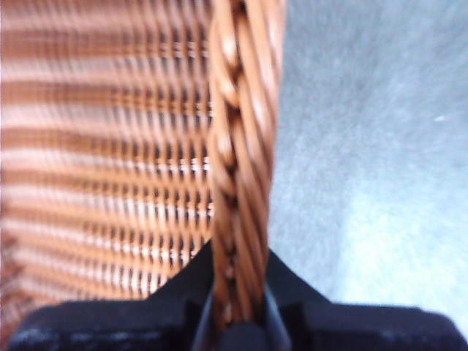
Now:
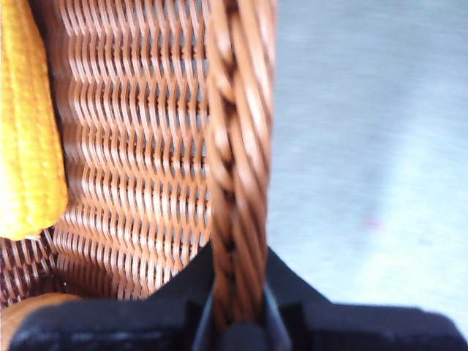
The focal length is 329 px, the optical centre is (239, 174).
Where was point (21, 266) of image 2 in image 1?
out of view
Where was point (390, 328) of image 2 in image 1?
on the gripper
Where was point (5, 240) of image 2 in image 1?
out of view
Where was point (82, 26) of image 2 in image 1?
out of view
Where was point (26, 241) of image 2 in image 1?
out of view
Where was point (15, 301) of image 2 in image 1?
out of view
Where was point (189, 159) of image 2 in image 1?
moved
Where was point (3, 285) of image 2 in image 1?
out of view
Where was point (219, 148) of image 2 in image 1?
moved
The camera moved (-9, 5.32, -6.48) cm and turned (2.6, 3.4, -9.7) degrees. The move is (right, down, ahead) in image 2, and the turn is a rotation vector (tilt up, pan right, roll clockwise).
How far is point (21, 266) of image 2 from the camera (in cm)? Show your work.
In image 1: out of view, so can't triangulate
Depth ~ 22.2 cm
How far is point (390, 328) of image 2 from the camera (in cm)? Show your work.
In image 1: it moves with the camera, so can't triangulate
Depth ~ 5.4 cm
